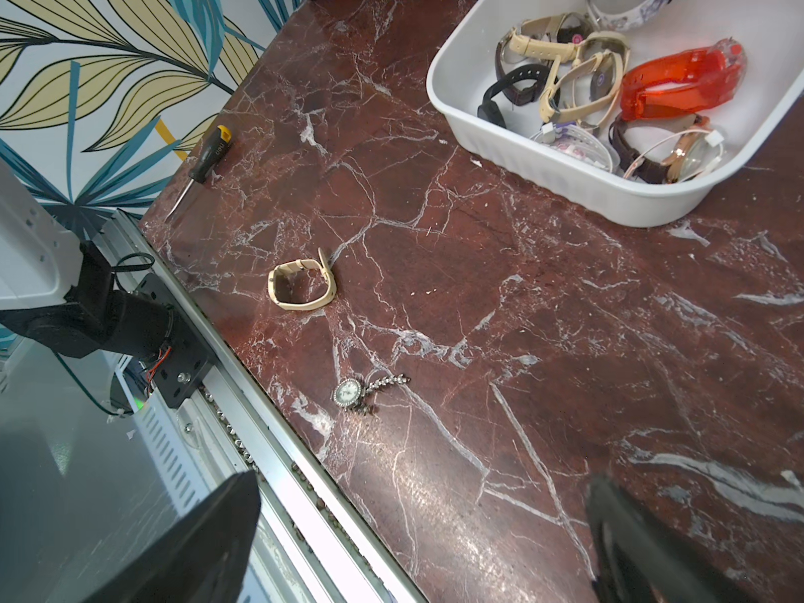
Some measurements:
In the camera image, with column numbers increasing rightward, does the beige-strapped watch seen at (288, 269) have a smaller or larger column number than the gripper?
smaller
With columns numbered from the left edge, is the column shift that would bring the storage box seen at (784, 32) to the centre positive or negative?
negative
